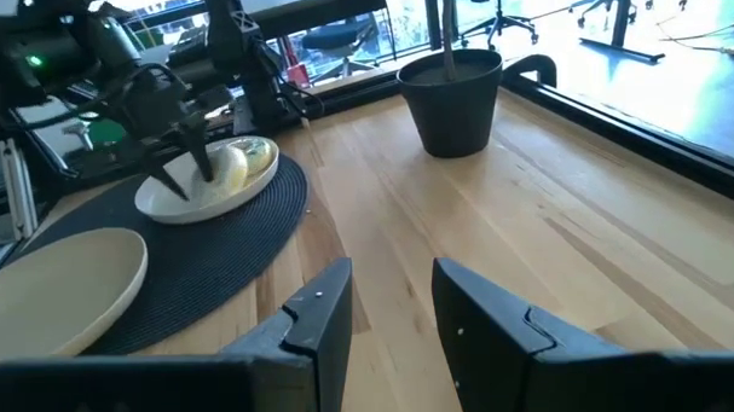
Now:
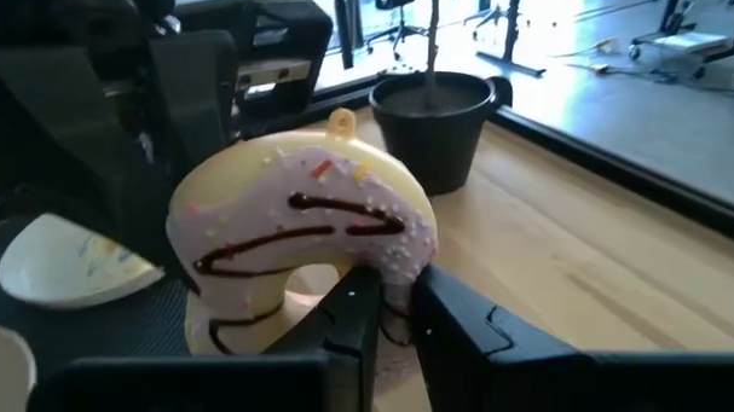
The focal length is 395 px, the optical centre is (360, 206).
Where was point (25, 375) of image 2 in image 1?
[144, 252]
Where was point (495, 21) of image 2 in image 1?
[607, 4]
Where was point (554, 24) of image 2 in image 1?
[683, 2]
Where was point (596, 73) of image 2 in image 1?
[731, 55]
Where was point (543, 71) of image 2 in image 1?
[660, 57]
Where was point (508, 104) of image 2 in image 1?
[551, 84]
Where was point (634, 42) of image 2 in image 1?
out of view
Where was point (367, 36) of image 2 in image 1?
[462, 30]
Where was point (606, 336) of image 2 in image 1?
[558, 262]
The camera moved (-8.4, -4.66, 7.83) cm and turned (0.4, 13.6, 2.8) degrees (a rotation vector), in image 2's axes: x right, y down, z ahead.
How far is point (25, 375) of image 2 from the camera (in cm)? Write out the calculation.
In image 1: (144, 252)
Lens distortion: small
Corrected for the turn = (144, 252) rotated by (-0.4, -13.6, -2.8) degrees = (4, 279)
Disparity in y = 279 - 375 = -96 px
Pixels from centre = 279 - 206 = 73 px
Depth = (focal length * move down - pixels from centre * move ahead) / disparity = (395 * (-4.66) - 73 * 7.83) / (-96) = (-1840.7 - 571.59) / (-96) = -2412.29 / (-96) = 25.1 cm
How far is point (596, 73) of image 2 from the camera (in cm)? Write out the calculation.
In image 1: (731, 55)
Lens distortion: small
Corrected for the turn = (731, 55) rotated by (-0.4, -13.6, -2.8) degrees = (578, 69)
Disparity in x = 578 - 596 = -18 px
Pixels from centre = 578 - 360 = 218 px
Depth = (focal length * move right - pixels from centre * move ahead) / disparity = (395 * (-8.4) - 218 * 7.83) / (-18) = (-3318 - 1706.94) / (-18) = -5024.94 / (-18) = 279.2 cm
